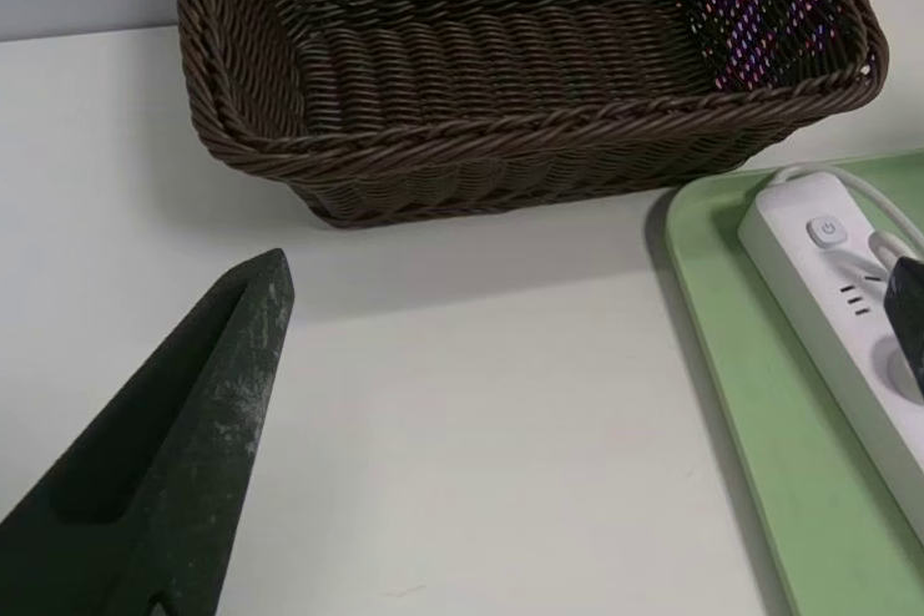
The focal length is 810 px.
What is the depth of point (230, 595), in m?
0.318
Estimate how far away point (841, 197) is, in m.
0.394
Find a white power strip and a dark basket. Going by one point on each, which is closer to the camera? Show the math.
White power strip: pixel (806, 231), depth ~ 38.2 cm
Dark basket: pixel (518, 28), depth ~ 46.9 cm
Depths: 38.2 < 46.9
Closer to the camera: white power strip
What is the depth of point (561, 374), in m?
0.374
